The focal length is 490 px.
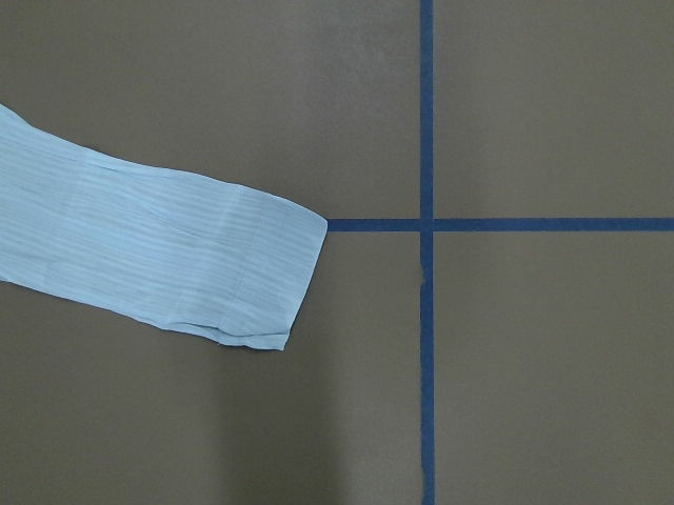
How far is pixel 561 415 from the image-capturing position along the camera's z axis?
0.355 meters

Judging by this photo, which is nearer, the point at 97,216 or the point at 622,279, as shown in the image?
the point at 622,279

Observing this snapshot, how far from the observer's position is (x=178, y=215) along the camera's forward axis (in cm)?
37.9

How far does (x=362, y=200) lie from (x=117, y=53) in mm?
233

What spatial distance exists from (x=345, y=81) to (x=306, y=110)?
3.8 cm

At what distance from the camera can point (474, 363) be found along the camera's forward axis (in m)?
0.361

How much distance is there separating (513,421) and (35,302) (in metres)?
0.377

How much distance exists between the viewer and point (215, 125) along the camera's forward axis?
384 mm

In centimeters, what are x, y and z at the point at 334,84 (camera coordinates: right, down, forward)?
(-0.3, -13.0, 38.1)

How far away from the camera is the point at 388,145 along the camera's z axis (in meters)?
0.375

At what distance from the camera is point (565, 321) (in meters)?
0.359

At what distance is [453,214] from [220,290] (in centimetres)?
18.6

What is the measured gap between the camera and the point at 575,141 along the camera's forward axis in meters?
0.368

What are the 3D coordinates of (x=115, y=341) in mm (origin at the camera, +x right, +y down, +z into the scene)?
(-173, 70, 377)

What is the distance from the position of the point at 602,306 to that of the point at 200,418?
1.022ft

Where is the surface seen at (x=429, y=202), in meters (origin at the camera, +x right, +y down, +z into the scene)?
(0.069, -0.037, 0.371)

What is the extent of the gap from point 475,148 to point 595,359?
17.9 cm

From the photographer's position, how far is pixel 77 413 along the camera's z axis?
0.373 metres

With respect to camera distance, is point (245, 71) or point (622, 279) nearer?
point (622, 279)

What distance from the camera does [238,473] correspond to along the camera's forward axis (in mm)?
363
